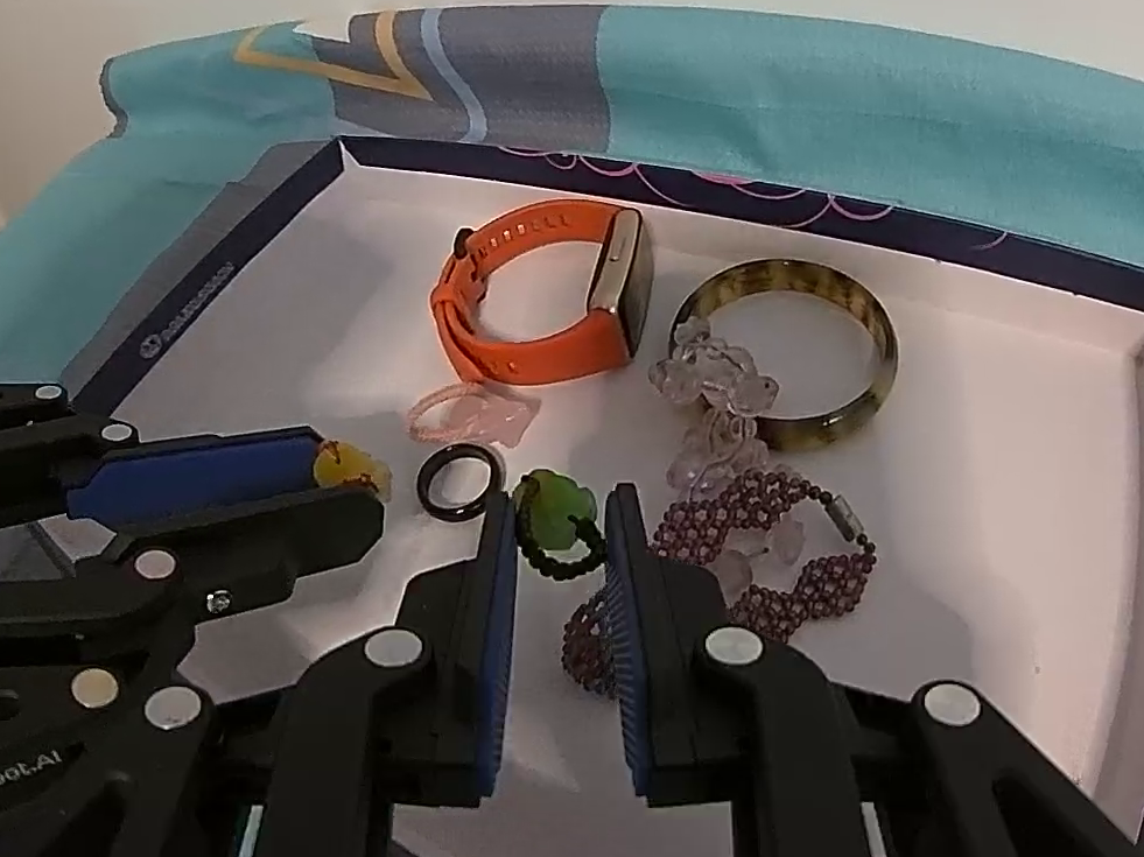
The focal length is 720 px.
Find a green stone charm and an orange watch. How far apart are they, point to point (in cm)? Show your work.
Green stone charm: at (552, 505), depth ≈ 13.0 cm
Orange watch: at (541, 311), depth ≈ 21.7 cm
Offset in the image plane ≈ 3.9 cm
Depth offset = 21.7 − 13.0 = 8.7 cm
Distance = √(offset in the image plane² + depth offset²) = √(3.9² + 8.7²) = 9.5 cm
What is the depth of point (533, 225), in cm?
23.1
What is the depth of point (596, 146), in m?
0.306
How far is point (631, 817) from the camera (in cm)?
11.8
